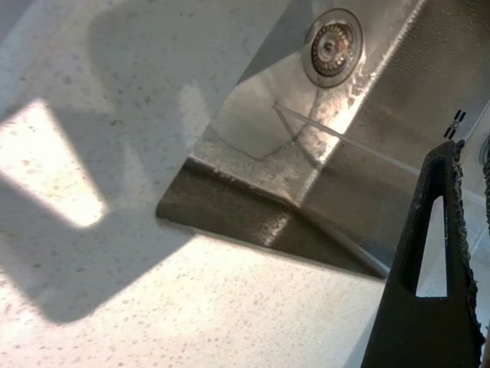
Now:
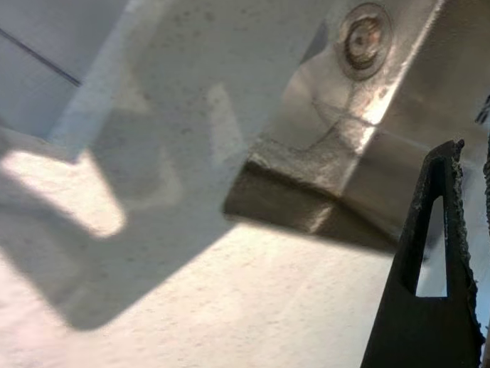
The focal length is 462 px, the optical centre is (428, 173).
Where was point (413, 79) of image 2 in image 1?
[382, 90]
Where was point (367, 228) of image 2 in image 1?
[325, 241]
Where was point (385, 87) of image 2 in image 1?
[352, 96]
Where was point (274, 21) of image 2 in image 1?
[225, 10]
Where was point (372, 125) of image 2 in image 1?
[337, 134]
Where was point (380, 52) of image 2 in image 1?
[349, 60]
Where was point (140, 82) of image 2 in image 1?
[59, 63]
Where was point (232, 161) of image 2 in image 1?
[170, 160]
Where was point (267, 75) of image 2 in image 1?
[215, 68]
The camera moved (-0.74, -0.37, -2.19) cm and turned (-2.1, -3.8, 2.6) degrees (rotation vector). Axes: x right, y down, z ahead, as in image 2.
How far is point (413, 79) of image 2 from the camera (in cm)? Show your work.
Match in image 1: (382, 90)
Lens distortion: small
Without the rotation = (382, 90) rotated by (2.1, 3.8, -2.6) degrees = (408, 74)
Parallax in x = 408 - 413 = -5 px, too small to triangulate
Depth ≈ 78.3 cm
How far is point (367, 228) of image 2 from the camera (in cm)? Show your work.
Match in image 1: (325, 241)
Lens distortion: small
Without the rotation = (325, 241) rotated by (2.1, 3.8, -2.6) degrees = (360, 227)
Parallax in x = 360 - 367 = -7 px, too small to triangulate
Depth ≈ 71.5 cm
